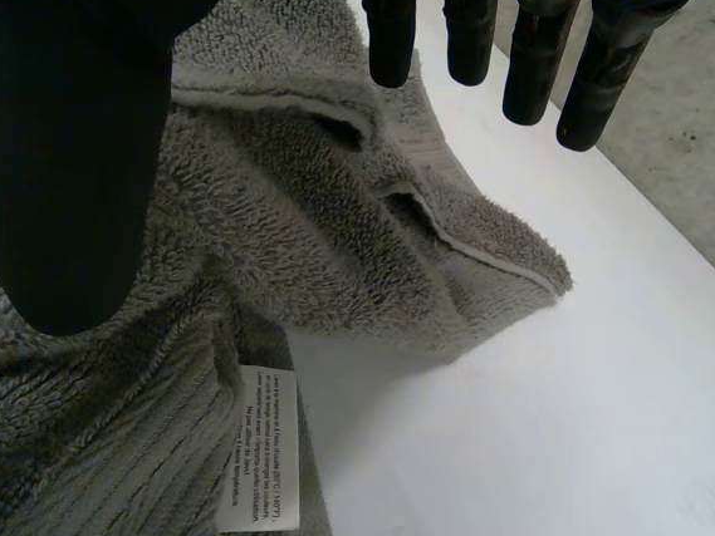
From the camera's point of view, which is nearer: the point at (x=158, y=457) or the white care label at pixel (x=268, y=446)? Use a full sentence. The point at (x=158, y=457) and the white care label at pixel (x=268, y=446) differ in depth, and the closer of them is the point at (x=158, y=457).
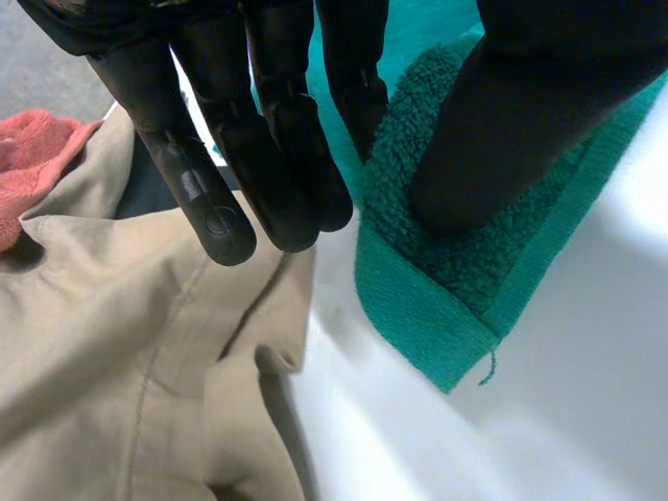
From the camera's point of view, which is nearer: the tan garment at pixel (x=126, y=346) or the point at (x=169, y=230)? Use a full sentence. The tan garment at pixel (x=126, y=346) and the point at (x=169, y=230) differ in depth, and the closer of them is the tan garment at pixel (x=126, y=346).
